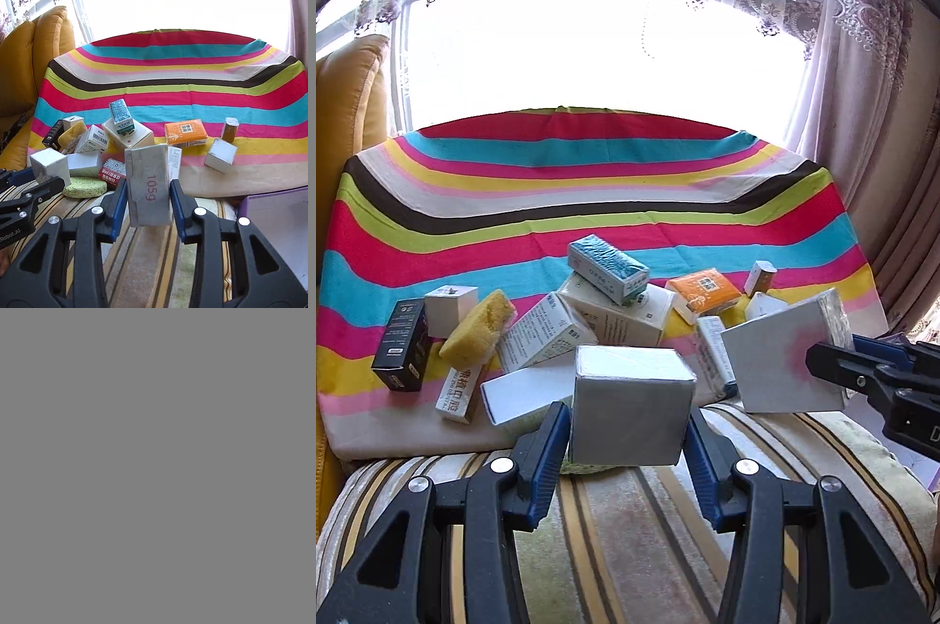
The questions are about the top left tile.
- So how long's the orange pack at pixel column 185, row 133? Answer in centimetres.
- roughly 7.6 cm
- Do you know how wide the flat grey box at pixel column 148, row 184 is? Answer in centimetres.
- roughly 3.2 cm
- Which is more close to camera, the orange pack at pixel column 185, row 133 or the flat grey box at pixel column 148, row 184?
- the flat grey box
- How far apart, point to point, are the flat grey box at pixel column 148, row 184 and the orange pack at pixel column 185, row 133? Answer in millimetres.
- roughly 175 mm
